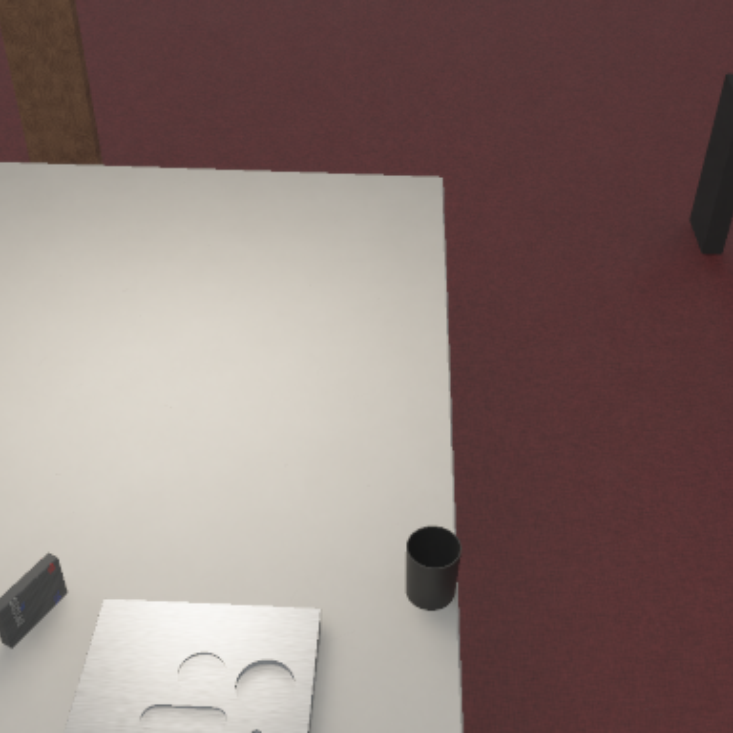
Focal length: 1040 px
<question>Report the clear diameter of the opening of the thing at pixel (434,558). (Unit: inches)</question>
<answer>2 inches</answer>
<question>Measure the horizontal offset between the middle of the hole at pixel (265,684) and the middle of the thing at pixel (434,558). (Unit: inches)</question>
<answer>7 inches</answer>
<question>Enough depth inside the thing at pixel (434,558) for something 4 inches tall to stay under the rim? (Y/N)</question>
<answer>N</answer>
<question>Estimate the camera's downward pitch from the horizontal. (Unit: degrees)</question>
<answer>40°</answer>
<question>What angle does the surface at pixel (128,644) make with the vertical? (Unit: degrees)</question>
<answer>90°</answer>
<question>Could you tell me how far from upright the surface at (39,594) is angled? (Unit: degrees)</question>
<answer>0°</answer>
